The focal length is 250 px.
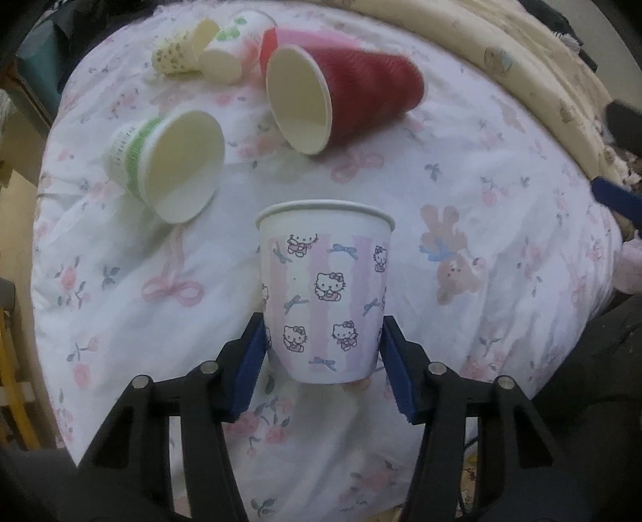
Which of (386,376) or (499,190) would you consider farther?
(499,190)

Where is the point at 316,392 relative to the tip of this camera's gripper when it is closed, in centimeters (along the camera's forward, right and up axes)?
(0.4, -0.3, -4.7)

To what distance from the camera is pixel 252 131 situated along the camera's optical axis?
0.609 feet

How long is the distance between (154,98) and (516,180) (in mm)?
416

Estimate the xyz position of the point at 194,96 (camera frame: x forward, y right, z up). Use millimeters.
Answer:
(189, -132, 166)

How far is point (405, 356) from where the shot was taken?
86 mm

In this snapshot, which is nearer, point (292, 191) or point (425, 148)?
point (292, 191)

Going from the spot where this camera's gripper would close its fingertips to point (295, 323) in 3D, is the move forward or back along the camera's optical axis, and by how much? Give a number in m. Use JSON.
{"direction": "back", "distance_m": 0.032}

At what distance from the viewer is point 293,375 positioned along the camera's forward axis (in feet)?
0.33

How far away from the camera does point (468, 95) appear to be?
228mm

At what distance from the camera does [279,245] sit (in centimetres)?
10.0

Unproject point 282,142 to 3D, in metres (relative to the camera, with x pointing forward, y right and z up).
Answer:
(0.186, -0.033, 0.095)

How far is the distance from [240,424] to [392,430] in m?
0.10

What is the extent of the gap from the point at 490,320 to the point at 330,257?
0.15 m

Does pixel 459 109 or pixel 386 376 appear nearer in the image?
pixel 386 376

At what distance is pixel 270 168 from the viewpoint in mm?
179

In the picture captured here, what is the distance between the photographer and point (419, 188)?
7.40 inches

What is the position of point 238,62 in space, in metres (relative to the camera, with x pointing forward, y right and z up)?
(0.170, -0.080, 0.186)

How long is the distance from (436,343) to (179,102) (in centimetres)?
31.5

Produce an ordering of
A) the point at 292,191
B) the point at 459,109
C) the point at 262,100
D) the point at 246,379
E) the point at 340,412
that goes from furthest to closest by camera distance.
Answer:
1. the point at 459,109
2. the point at 262,100
3. the point at 292,191
4. the point at 340,412
5. the point at 246,379

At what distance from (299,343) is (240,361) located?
0.086ft

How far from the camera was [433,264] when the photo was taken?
16.7 cm

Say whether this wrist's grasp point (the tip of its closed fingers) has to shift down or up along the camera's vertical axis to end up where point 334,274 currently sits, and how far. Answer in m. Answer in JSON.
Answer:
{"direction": "up", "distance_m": 0.028}

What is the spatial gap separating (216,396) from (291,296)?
49mm

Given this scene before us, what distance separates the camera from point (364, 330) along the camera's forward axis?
0.334ft

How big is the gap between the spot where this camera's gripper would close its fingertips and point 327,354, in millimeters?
34

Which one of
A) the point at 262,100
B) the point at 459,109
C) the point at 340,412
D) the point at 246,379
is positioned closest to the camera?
the point at 246,379
